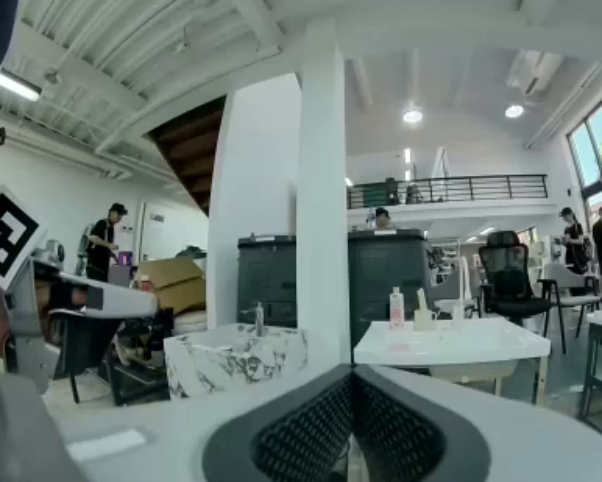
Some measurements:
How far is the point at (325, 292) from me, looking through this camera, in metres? 1.108 m
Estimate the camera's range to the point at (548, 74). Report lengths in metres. 2.606 m
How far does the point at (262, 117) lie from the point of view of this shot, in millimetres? 2271 mm
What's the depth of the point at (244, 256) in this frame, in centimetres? 161.6 cm
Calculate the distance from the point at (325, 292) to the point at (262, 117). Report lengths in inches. 76.7 in
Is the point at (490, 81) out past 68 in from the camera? yes
